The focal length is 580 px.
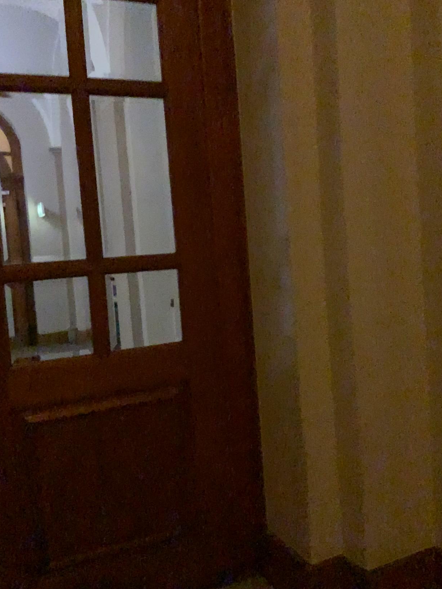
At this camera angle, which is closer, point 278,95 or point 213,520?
point 278,95

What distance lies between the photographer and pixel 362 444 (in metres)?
2.19

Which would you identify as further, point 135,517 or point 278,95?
point 135,517

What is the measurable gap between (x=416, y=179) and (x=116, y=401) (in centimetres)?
144

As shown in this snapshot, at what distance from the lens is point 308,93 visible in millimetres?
2147

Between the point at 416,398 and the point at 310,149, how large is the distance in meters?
1.03

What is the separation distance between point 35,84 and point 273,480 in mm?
1863

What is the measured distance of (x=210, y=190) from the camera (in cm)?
240

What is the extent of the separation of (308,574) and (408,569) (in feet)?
1.24

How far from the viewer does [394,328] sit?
2.18 meters

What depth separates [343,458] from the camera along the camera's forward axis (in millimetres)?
2203

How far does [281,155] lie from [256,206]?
9.7 inches

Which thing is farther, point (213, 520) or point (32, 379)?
point (213, 520)

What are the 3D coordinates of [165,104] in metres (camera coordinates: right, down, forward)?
(-0.23, -0.79, 2.36)

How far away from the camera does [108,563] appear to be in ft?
7.65

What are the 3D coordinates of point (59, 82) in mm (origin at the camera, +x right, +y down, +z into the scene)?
(-608, -798, 2134)

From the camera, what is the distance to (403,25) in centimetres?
212

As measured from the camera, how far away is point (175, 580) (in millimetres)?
2442

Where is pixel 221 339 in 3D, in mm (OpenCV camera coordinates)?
(3, 191, 2463)

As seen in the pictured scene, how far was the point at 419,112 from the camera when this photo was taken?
2103 mm

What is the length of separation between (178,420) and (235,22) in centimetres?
168
